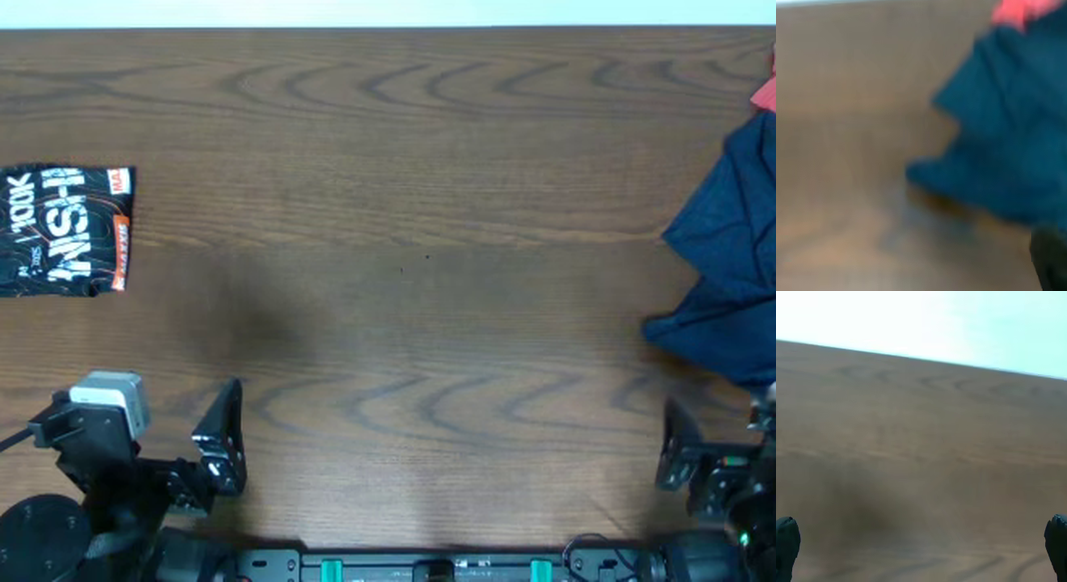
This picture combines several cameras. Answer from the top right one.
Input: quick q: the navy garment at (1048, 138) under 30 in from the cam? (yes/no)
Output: Yes
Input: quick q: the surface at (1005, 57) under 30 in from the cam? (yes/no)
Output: Yes
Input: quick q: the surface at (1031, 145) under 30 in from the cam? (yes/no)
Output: Yes
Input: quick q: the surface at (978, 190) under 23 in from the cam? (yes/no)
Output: Yes
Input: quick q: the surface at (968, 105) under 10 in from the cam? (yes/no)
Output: No
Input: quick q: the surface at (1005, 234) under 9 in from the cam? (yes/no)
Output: No
